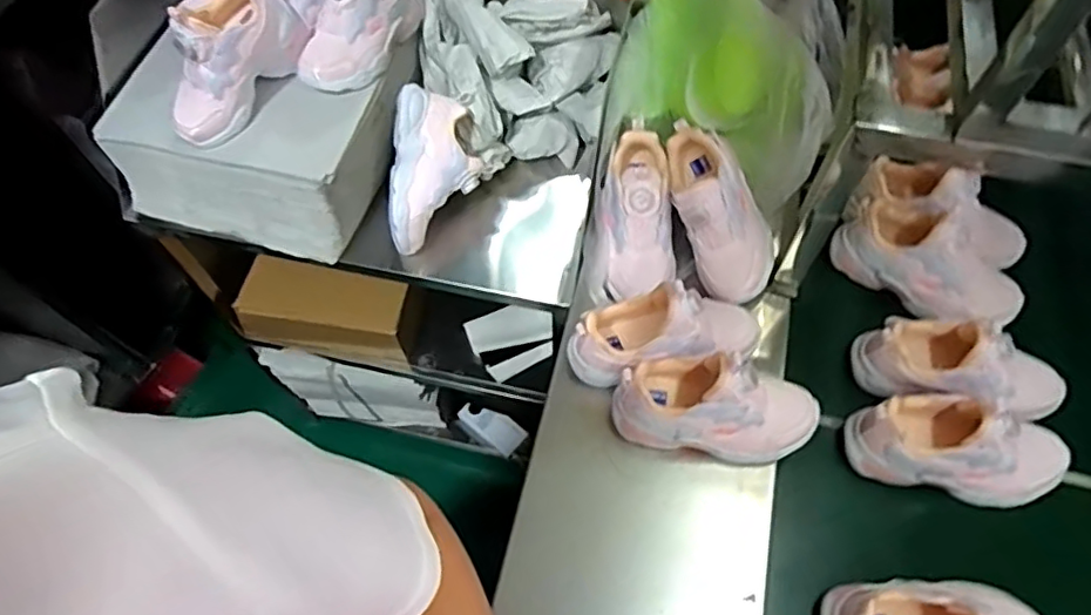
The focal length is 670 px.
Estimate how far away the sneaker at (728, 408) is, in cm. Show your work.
Edges: (617, 385), (817, 426)
Physical size across the view: about 19.1 cm
Size in pixels = sqrt((817 - 617)^2 + (426 - 385)^2) = 204 px
Depth = focal length * physical size / size in pixels = 670 * 19.1 / 204 = 62.7 cm
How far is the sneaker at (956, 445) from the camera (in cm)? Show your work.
Edges: (845, 420), (1067, 474)
Physical size across the view: about 21.9 cm
Size in pixels = sqrt((1067 - 845)^2 + (474 - 420)^2) = 228 px
Depth = focal length * physical size / size in pixels = 670 * 21.9 / 228 = 64.4 cm
